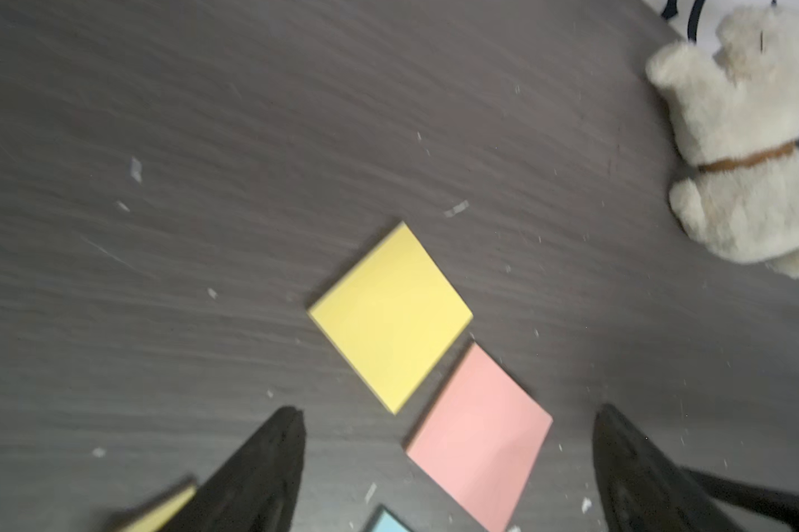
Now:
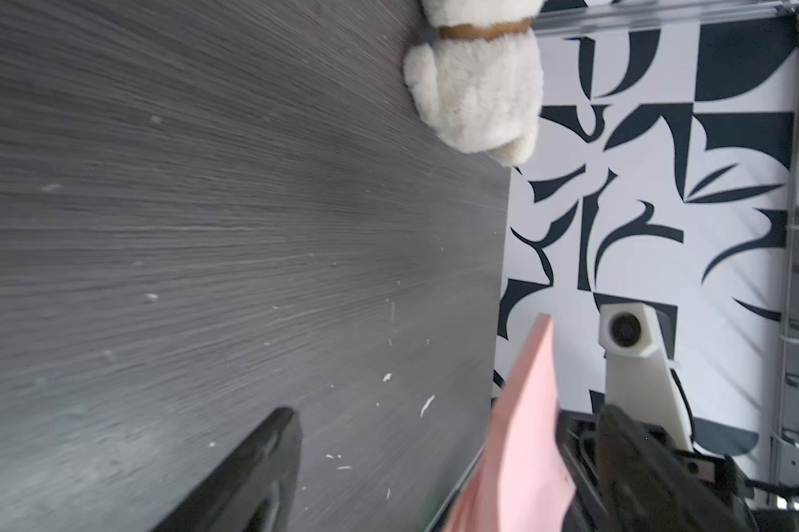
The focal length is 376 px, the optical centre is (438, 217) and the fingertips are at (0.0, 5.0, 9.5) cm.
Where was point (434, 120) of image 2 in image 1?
[703, 237]
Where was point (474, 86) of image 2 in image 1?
[740, 205]
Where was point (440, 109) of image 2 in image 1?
[708, 227]
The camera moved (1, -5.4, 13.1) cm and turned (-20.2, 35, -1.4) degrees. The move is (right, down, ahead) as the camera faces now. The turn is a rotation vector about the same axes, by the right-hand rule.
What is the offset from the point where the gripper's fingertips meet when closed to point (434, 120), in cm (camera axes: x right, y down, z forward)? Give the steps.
Same point in image 1: (703, 237)
Lens distortion: small, but non-square pixels can throw off triangulation
Estimated depth ~ 33.2 cm
Right of the camera ~ -0.4 cm
Down from the camera ~ -8.0 cm
Offset = (right, down, depth) - fingertips = (-0.4, -8.0, 33.2) - (0.0, 5.0, 9.5) = (-0.4, -13.0, 23.7) cm
Is that point where the fingertips would close? no
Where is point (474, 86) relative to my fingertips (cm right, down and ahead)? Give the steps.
Same point in image 1: (740, 205)
Lens distortion: small
With the camera's turn undone = (740, 205) rotated by (20.2, -35, 1.4) degrees = (471, 84)
Shift in x = 471 - 474 = -3 px, too small to triangulate
Estimated depth ~ 31.1 cm
Right of the camera ~ 2.9 cm
Down from the camera ~ -10.1 cm
Offset = (right, down, depth) - fingertips = (2.9, -10.1, 31.1) - (0.0, 5.0, 9.5) = (2.9, -15.1, 21.6) cm
Is that point where the fingertips would close? no
